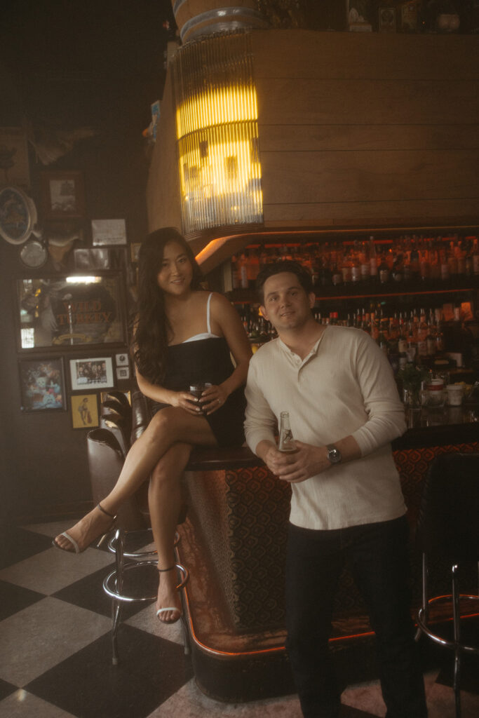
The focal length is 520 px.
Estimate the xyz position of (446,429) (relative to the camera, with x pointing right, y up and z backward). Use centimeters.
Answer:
(84, -29, -211)

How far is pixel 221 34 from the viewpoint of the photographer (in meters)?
2.73

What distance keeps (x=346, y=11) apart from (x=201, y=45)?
102 centimetres

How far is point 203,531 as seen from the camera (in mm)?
2629

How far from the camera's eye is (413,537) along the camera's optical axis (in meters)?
1.93

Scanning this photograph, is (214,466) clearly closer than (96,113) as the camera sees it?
Yes

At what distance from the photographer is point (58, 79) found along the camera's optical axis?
4.16m

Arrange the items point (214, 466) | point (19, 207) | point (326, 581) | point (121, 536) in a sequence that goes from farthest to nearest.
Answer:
point (19, 207), point (121, 536), point (214, 466), point (326, 581)

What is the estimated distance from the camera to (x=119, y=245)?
4734 mm

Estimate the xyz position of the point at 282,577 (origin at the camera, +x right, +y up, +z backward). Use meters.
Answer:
(0.18, -0.91, -2.18)

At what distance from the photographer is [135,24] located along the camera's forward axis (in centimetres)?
363

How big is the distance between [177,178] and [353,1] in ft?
4.92

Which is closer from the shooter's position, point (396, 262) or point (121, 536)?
point (121, 536)

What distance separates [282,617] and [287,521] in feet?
1.29

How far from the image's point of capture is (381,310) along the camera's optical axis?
509 centimetres

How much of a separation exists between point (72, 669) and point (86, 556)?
1.33m

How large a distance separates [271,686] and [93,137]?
4463 millimetres

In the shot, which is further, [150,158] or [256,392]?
[150,158]

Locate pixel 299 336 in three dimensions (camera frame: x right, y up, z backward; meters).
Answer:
(0.19, 0.07, -1.69)

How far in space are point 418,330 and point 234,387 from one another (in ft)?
11.2

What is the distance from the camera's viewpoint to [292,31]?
2814 mm

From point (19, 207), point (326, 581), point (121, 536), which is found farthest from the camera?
point (19, 207)

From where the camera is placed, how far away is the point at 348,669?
2143mm
